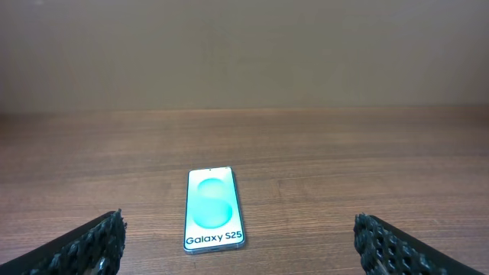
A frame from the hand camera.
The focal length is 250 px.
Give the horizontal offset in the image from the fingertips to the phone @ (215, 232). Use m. 0.034 to the left
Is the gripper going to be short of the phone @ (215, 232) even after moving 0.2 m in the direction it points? No.
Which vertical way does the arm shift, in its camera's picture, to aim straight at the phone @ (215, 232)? down
